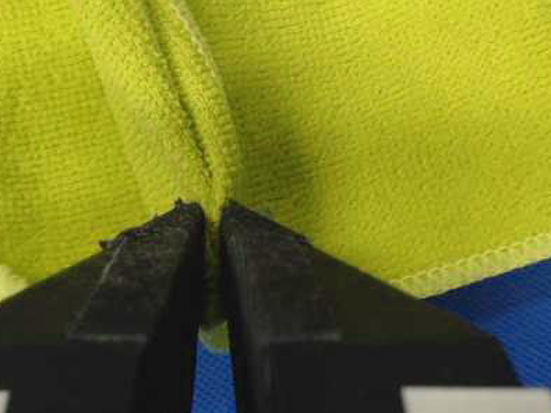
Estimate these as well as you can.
**From the camera's point of view, which is nearer: the spot at pixel 479,369 or the spot at pixel 36,89?**
the spot at pixel 479,369

**How far from the camera would you say the spot at pixel 106,141 is?**
18 cm

**Looking at this photo, what's the depth of the spot at pixel 539,377?**
21 cm

**what is distance of the spot at pixel 275,62 to the camera**
19 cm

**40 cm — is the spot at pixel 486,165 closer than that to the camera? Reply YES or NO.**
YES

**distance from camera to the spot at pixel 297,182?**
18 cm

